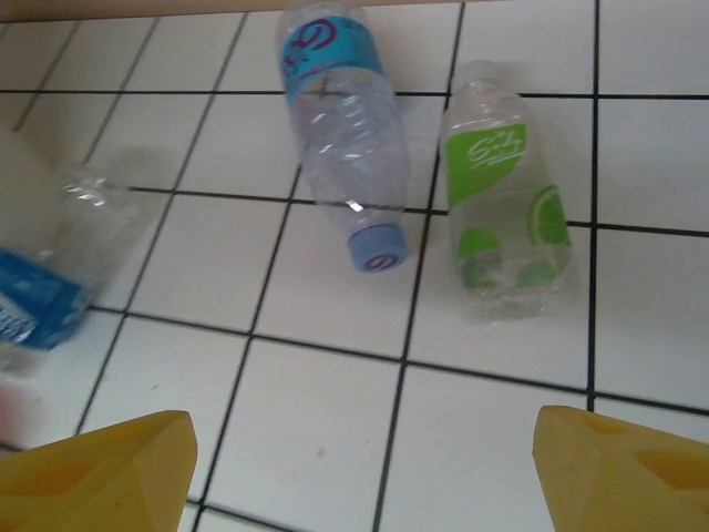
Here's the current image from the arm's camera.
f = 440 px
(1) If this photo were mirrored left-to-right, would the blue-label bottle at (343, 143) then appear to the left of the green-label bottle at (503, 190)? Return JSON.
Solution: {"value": "no"}
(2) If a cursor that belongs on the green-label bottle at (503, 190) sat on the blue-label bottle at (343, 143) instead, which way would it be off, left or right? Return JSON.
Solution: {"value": "left"}
